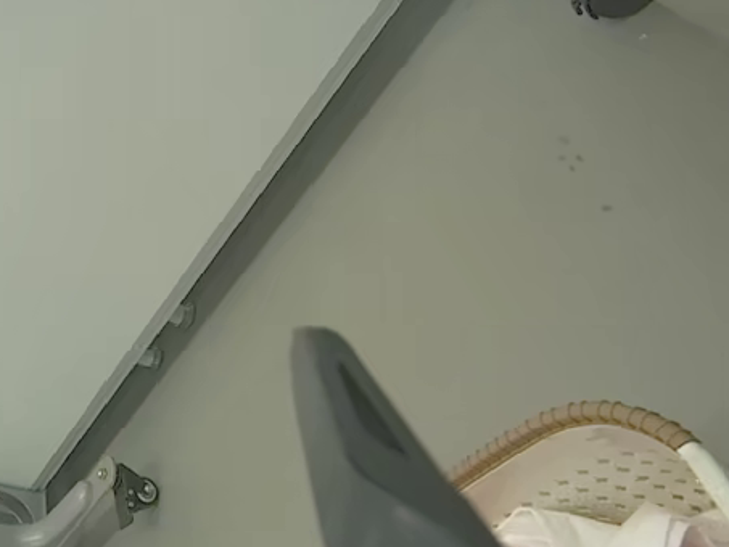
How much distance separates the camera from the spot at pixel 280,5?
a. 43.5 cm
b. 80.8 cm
b
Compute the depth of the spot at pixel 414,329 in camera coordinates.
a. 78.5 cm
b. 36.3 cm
a
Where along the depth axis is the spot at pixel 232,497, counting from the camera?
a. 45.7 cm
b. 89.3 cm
b
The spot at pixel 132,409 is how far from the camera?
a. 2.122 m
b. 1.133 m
b
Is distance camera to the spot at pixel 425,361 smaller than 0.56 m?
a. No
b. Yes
a
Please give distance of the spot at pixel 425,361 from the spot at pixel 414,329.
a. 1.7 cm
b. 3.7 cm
b
